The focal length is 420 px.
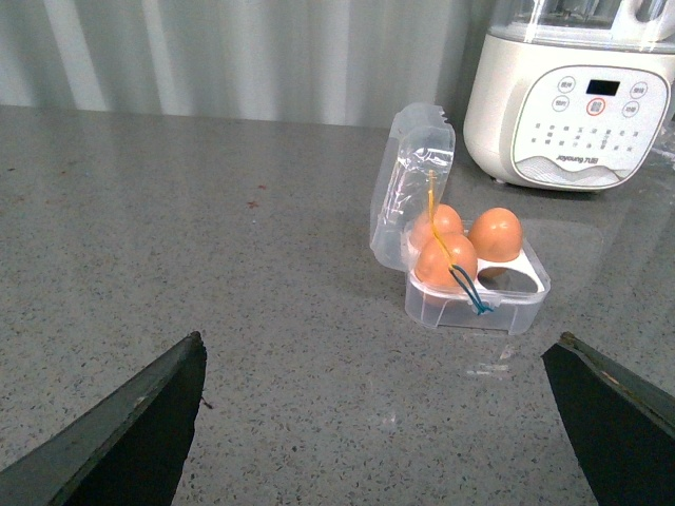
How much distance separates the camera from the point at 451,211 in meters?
0.324

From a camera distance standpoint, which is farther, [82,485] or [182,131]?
[182,131]

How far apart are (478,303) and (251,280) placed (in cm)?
17.4

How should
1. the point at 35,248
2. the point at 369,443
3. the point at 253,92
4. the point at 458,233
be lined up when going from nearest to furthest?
the point at 369,443, the point at 458,233, the point at 35,248, the point at 253,92

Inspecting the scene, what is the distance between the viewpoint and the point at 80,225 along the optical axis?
0.407m

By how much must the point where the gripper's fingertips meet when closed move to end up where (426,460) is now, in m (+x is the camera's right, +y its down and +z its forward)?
(0.037, 0.082, 0.113)

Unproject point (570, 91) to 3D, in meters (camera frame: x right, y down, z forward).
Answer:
(0.243, -0.176, 0.435)

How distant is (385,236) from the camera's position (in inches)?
11.04

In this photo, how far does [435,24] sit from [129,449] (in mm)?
733

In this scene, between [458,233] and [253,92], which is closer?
[458,233]

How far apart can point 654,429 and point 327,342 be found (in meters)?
0.223

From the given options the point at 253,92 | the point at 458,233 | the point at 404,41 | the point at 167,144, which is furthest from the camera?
the point at 253,92

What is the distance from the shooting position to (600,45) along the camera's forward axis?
0.438 m

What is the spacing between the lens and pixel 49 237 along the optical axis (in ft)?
1.264

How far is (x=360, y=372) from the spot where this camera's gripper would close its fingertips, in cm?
16.8

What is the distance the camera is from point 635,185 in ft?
1.835

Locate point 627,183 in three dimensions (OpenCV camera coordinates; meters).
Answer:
(0.390, -0.102, 0.560)

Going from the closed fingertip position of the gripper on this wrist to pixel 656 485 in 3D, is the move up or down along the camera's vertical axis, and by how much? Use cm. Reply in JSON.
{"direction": "down", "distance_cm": 1.7}

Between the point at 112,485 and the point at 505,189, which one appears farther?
the point at 505,189

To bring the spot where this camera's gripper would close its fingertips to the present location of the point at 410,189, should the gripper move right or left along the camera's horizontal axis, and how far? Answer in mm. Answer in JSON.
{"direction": "right", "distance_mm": 35}

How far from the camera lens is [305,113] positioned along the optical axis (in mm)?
744

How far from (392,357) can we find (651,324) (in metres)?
0.207

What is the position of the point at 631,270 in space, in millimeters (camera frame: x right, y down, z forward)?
(269, 10, 381)

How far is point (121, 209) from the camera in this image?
1.439 feet

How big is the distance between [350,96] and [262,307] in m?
0.524

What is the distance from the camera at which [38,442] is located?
0.215 meters

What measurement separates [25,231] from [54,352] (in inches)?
7.52
